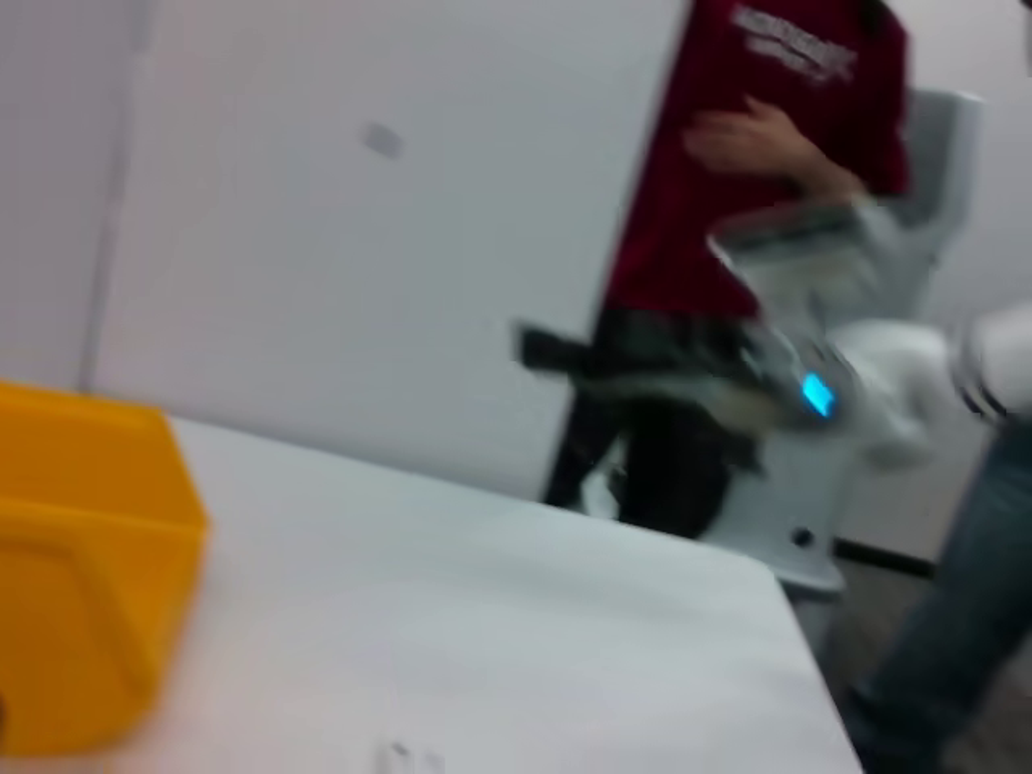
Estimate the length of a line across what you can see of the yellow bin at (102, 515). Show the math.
Real span ≈ 16.8 cm
Edge pixels: (103, 400), (103, 744)
Apparent span = 744 - 400 = 344 px
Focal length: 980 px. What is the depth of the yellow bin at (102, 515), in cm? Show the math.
Depth = focal length · real span / apparent span = 980 · 16.8 / 344 = 47.9 cm
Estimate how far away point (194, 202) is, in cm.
79.5
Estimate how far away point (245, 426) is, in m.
0.843
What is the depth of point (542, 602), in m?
0.661
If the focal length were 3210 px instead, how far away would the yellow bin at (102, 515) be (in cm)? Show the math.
Depth = focal length · real span / apparent span = 3210 · 16.8 / 344 = 156.8 cm
